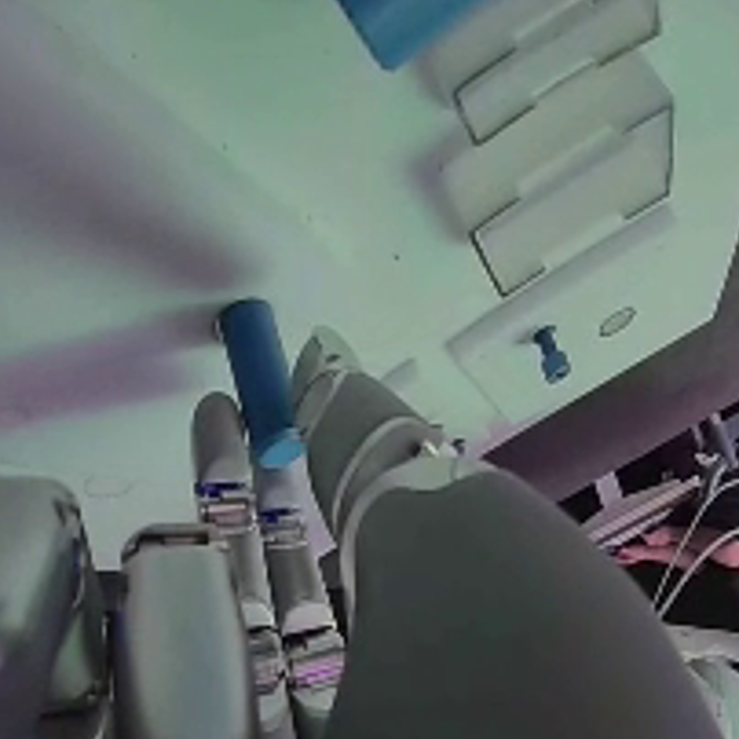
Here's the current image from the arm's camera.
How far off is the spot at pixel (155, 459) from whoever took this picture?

Approximately 8.5 inches.

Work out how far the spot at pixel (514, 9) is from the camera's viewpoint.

Approximately 4.5 inches.

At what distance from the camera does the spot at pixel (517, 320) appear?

Approximately 9.1 inches.

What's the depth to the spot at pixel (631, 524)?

Approximately 55.8 inches.

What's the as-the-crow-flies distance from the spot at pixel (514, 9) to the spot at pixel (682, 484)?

Approximately 64.3 inches.

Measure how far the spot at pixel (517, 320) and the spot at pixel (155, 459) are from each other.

Approximately 6.9 inches.

